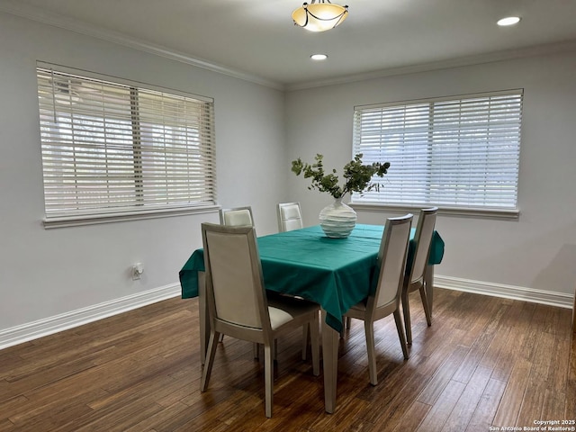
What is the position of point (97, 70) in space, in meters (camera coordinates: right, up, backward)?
(-1.61, 1.23, -3.31)

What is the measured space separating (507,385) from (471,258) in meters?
2.06

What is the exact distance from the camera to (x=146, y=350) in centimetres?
279

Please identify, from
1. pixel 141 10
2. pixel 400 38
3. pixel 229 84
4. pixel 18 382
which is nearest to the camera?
pixel 18 382

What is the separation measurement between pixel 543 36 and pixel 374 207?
7.56 feet

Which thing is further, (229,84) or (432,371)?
(229,84)

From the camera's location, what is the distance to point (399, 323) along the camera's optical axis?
2.58m

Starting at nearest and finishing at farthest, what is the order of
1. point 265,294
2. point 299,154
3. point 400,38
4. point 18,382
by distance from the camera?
1. point 265,294
2. point 18,382
3. point 400,38
4. point 299,154

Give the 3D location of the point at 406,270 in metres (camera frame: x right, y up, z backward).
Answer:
(0.85, -0.39, -2.80)

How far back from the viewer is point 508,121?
3914 millimetres

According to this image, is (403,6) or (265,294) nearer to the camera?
(265,294)

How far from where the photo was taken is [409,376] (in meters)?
2.43

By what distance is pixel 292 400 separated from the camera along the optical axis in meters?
2.18

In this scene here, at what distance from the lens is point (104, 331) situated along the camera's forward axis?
3143 mm

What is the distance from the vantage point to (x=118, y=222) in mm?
3537

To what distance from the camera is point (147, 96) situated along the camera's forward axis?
3.75 metres

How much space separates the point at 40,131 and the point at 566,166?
4.55m

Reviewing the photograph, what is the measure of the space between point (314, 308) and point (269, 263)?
395 mm

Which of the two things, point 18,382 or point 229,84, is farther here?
point 229,84

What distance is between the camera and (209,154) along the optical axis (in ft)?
14.5

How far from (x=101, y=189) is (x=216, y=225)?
1955 mm

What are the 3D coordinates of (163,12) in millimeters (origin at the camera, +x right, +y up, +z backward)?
(-917, 1500, -2871)

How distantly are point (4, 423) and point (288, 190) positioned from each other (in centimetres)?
410
